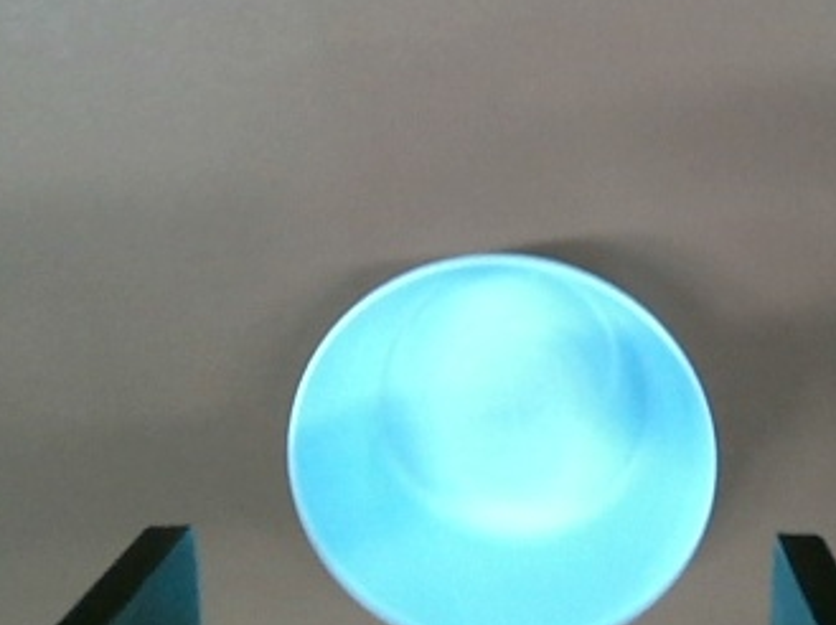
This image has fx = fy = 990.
range to the blue bowl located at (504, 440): 0.317 metres.
